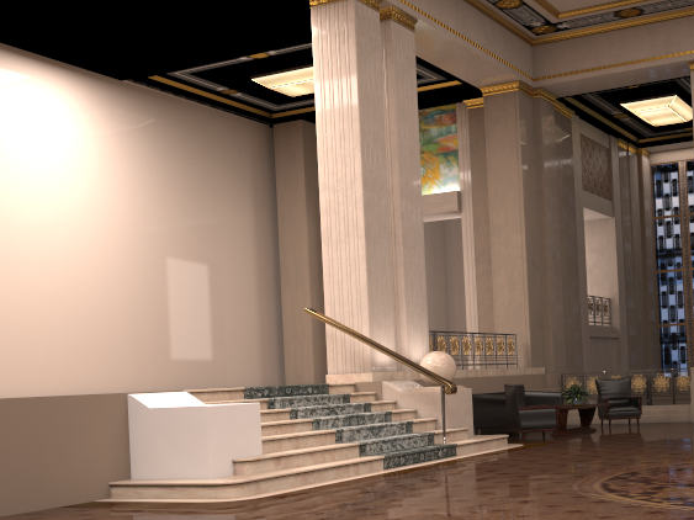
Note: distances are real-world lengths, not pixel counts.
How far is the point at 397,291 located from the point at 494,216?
5001 millimetres

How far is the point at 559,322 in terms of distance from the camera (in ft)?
67.2

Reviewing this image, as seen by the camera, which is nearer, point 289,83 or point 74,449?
point 74,449

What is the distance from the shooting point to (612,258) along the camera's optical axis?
24.5 meters

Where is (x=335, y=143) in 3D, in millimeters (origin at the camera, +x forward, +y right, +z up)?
(15245, -134, 1583)

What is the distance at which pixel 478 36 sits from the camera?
18514 mm

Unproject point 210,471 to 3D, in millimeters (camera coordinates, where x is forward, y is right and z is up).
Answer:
(9887, -1240, -1921)

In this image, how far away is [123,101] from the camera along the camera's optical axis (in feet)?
64.2

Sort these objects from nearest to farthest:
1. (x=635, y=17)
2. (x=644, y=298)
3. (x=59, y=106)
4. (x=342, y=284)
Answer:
(x=342, y=284) → (x=59, y=106) → (x=635, y=17) → (x=644, y=298)

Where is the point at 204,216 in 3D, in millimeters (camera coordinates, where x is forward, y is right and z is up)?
(21051, -2669, 797)

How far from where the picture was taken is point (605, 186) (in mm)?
24379

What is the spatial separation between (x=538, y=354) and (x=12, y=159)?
9.50m

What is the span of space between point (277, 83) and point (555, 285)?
6.30m

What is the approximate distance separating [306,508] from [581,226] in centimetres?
1530

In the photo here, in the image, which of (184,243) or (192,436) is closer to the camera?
(192,436)

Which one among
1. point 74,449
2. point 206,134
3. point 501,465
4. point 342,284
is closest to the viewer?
point 74,449

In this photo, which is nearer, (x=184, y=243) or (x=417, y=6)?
(x=417, y=6)

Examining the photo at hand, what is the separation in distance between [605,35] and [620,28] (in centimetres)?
29

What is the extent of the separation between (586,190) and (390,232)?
8.63 meters

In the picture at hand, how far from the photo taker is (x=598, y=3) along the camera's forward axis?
18.9m

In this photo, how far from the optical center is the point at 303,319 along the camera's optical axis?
22231 mm

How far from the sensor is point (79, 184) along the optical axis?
1843 cm

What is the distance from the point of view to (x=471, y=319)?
21.1 meters
